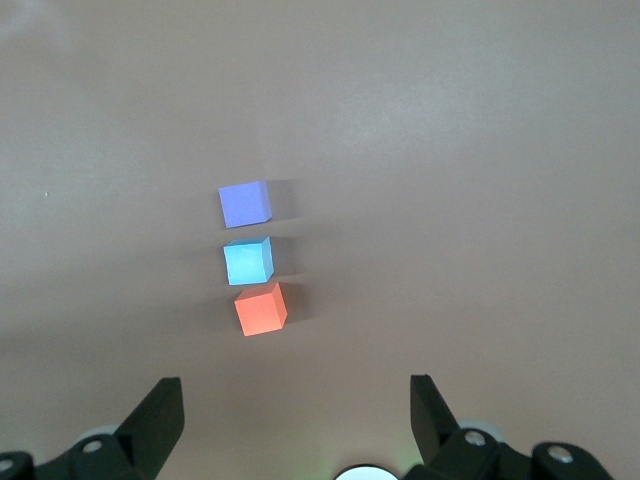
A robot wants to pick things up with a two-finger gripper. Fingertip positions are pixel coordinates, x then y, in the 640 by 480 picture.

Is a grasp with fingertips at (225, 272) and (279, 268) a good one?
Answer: Yes

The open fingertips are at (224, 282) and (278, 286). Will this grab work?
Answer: No

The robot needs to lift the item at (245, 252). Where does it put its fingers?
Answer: [[223, 259], [278, 259]]

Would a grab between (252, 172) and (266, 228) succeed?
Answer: Yes

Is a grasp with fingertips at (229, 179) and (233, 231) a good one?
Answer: Yes

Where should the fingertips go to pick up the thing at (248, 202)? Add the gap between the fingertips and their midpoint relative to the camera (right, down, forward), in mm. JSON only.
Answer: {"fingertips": [[245, 173], [256, 230]], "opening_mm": 89, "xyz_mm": [-109, -60, 591]}

